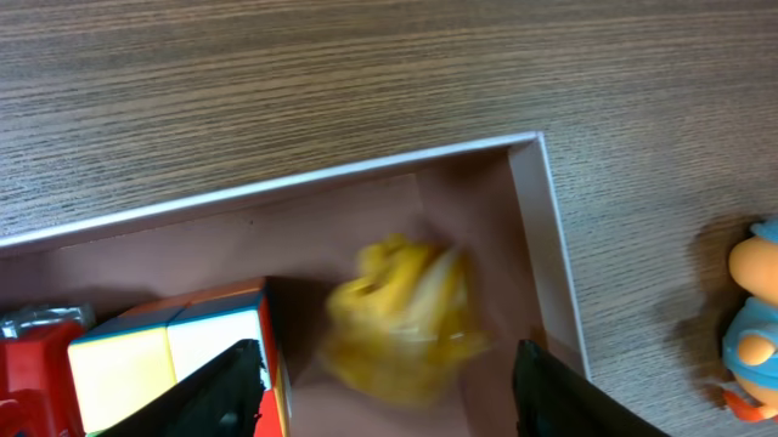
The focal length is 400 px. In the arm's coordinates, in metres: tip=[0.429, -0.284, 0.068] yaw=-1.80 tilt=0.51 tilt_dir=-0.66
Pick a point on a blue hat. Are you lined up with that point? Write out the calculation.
Blue hat: at (760, 230)
Going straight down, the gripper lands at: (347, 298)
Gap right in the picture ≈ 0.209 m
Gap up in the picture ≈ 0.030 m
Picture right, in the arm's axes = (cos(yaw), sin(yaw)) = (cos(-1.80), sin(-1.80)) = (-0.227, -0.974)
Picture up, in the arm's axes = (-sin(yaw), cos(yaw)) = (0.974, -0.227)
Move = gap right · picture right + gap up · picture up = 0.209 · (-0.227, -0.974) + 0.030 · (0.974, -0.227) = (-0.018, -0.210) m
New position = tip + move = (0.429, -0.284) + (-0.018, -0.210) = (0.411, -0.494) m
Length of the move = √((-0.018)² + (-0.210)²) = 0.211 m
Lined up (within 0.02 m)? 0.211 ≥ 0.02, so no
